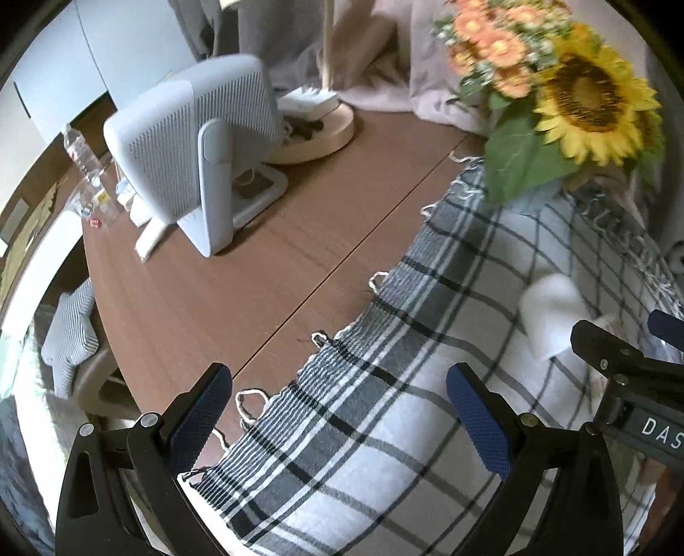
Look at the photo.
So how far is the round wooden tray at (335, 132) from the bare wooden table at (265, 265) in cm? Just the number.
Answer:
20.9
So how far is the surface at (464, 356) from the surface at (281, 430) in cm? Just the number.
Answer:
16.3
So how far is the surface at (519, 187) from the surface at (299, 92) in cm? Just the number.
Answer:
36.1
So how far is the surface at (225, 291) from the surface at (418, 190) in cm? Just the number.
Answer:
24.8
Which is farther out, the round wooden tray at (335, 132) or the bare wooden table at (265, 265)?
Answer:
round wooden tray
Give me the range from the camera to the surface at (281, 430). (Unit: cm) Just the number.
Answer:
18.5
